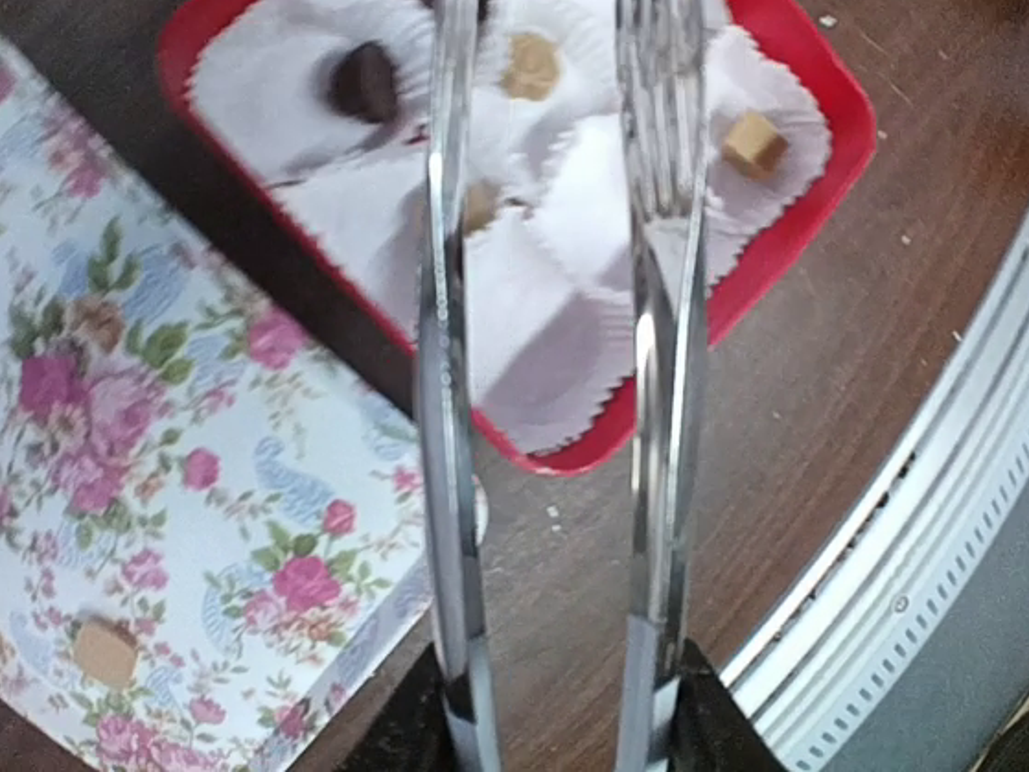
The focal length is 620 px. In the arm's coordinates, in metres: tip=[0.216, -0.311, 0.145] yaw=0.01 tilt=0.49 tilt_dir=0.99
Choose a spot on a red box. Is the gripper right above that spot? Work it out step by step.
Red box: pixel (764, 8)
Where the gripper would land: (559, 669)
Offset right in the picture ≈ 0.107 m
Offset up in the picture ≈ 0.180 m
Picture right, in the arm's axes = (cos(yaw), sin(yaw)) = (cos(0.01), sin(0.01)) = (1.000, 0.010)
Picture up, in the arm's axes = (-sin(yaw), cos(yaw)) = (-0.010, 1.000)
Move = offset right × picture right + offset up × picture up = 0.107 × (1.000, 0.010) + 0.180 × (-0.010, 1.000) = (0.105, 0.181) m
Goal = tip + move = (0.216, -0.311) + (0.105, 0.181) = (0.321, -0.130) m
Length of the move = √(0.105² + 0.181²) = 0.209 m
Lined up (within 0.02 m)? 0.209 ≥ 0.02, so no
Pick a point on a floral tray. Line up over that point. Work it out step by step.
Floral tray: pixel (175, 476)
Where the gripper would land: (559, 669)
Offset right in the picture ≈ -0.104 m
Offset up in the picture ≈ 0.004 m
Picture right, in the arm's axes = (cos(yaw), sin(yaw)) = (cos(0.01), sin(0.01)) = (1.000, 0.010)
Picture up, in the arm's axes = (-sin(yaw), cos(yaw)) = (-0.010, 1.000)
Move = offset right × picture right + offset up × picture up = -0.104 × (1.000, 0.010) + 0.004 × (-0.010, 1.000) = (-0.104, 0.003) m
Goal = tip + move = (0.216, -0.311) + (-0.104, 0.003) = (0.112, -0.308) m
Length of the move = √((-0.104)² + 0.003²) = 0.104 m
Lined up to begin with (within 0.02 m)? 0.104 ≥ 0.02, so no
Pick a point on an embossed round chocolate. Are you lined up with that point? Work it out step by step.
Embossed round chocolate: pixel (363, 91)
Where the gripper would land: (559, 669)
Offset right in the picture ≈ -0.035 m
Offset up in the picture ≈ 0.134 m
Picture right, in the arm's axes = (cos(yaw), sin(yaw)) = (cos(0.01), sin(0.01)) = (1.000, 0.010)
Picture up, in the arm's axes = (-sin(yaw), cos(yaw)) = (-0.010, 1.000)
Move = offset right × picture right + offset up × picture up = -0.035 × (1.000, 0.010) + 0.134 × (-0.010, 1.000) = (-0.036, 0.134) m
Goal = tip + move = (0.216, -0.311) + (-0.036, 0.134) = (0.180, -0.177) m
Length of the move = √((-0.036)² + 0.134²) = 0.139 m
Lined up (within 0.02 m)? 0.139 ≥ 0.02, so no
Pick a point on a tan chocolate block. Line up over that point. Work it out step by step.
Tan chocolate block: pixel (751, 146)
Where the gripper would land: (559, 669)
Offset right in the picture ≈ 0.113 m
Offset up in the picture ≈ 0.131 m
Picture right, in the arm's axes = (cos(yaw), sin(yaw)) = (cos(0.01), sin(0.01)) = (1.000, 0.010)
Picture up, in the arm's axes = (-sin(yaw), cos(yaw)) = (-0.010, 1.000)
Move = offset right × picture right + offset up × picture up = 0.113 × (1.000, 0.010) + 0.131 × (-0.010, 1.000) = (0.112, 0.132) m
Goal = tip + move = (0.216, -0.311) + (0.112, 0.132) = (0.328, -0.179) m
Length of the move = √(0.112² + 0.132²) = 0.173 m
Lined up to begin with (within 0.02 m)? 0.173 ≥ 0.02, so no
